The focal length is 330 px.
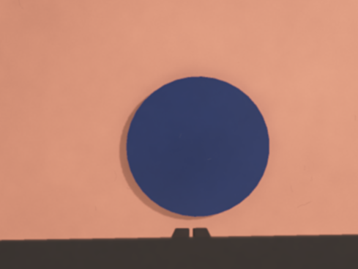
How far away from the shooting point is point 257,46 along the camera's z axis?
198mm

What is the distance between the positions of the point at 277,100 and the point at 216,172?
5.8 centimetres

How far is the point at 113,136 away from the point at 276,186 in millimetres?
108

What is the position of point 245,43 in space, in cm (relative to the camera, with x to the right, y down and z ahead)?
(3.9, -5.4, 19.8)

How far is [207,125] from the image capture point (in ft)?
0.665

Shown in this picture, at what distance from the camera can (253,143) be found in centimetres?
20.4

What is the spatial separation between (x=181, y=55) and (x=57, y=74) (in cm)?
7.5

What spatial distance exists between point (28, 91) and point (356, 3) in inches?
7.90

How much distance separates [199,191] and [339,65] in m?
0.114

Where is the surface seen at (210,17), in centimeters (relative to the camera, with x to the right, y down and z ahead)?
(1.8, -6.8, 19.6)

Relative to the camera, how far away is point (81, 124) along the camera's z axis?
0.209 meters

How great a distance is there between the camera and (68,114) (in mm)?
208

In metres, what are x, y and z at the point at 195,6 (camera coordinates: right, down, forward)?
(0.010, -0.074, 0.195)

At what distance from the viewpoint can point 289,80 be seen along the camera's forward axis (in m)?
0.201

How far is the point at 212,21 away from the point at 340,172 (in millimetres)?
124

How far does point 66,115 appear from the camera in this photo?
20.8cm

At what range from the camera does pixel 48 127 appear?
0.687 feet

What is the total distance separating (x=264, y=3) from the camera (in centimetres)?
19.4
